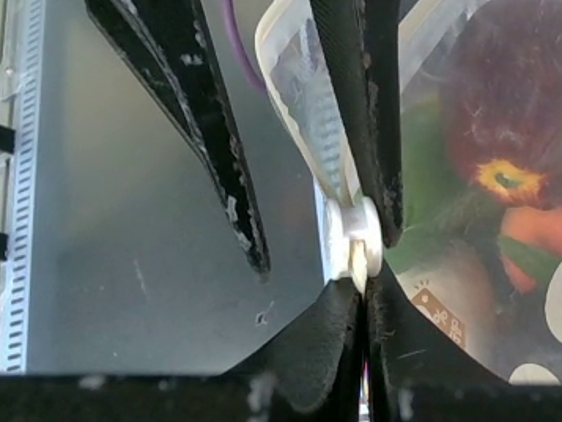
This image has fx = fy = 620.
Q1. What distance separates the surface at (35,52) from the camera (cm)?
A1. Approximately 70.3 cm

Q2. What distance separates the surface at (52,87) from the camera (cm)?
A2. Approximately 67.3 cm

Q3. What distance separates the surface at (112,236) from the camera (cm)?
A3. Approximately 56.4 cm

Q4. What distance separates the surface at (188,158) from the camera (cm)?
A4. Approximately 54.4 cm

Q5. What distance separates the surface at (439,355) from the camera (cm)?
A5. Approximately 8.8 cm

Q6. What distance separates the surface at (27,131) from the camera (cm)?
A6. Approximately 66.9 cm

